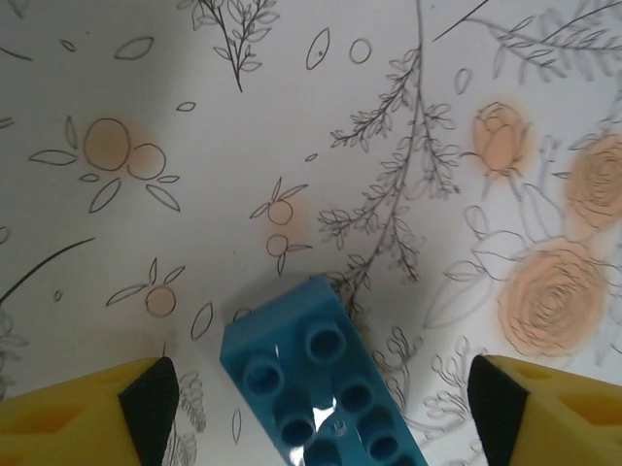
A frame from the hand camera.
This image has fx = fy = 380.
Input: whats the distance gripper tips -> the blue lego
Output: 0.007 meters
